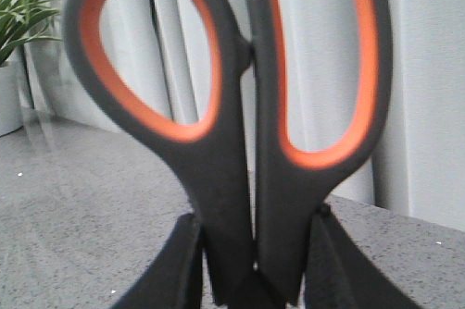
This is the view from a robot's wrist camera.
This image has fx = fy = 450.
please estimate depth for the scissors at column 262, row 97
(in metres)
Answer:
The camera's distance to the scissors at column 262, row 97 comes out to 0.098 m.
need to line up on the scissors at column 262, row 97, how much each way
(in metres)
Answer:
The sideways and vertical offset from the gripper's axis to the scissors at column 262, row 97 is 0.001 m to the right and 0.042 m up.
